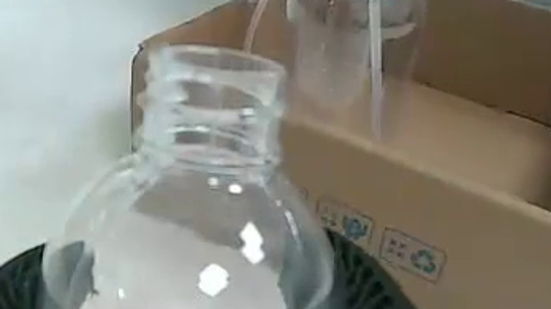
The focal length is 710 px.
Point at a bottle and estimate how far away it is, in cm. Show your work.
Location: (189, 267)
Edges: (44, 275), (329, 296)
Size in the image = √((329 − 44)² + (296 − 275)²) = 286 px
Physical size ≈ 4.6 cm
Distance from the camera = focal length × physical size ÷ size in the image = 710 × 4.6 ÷ 286 = 11.4 cm
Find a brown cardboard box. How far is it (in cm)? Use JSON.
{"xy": [491, 203], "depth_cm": 18.2}
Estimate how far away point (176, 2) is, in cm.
42.4
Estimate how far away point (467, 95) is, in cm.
33.4
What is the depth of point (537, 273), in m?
0.187
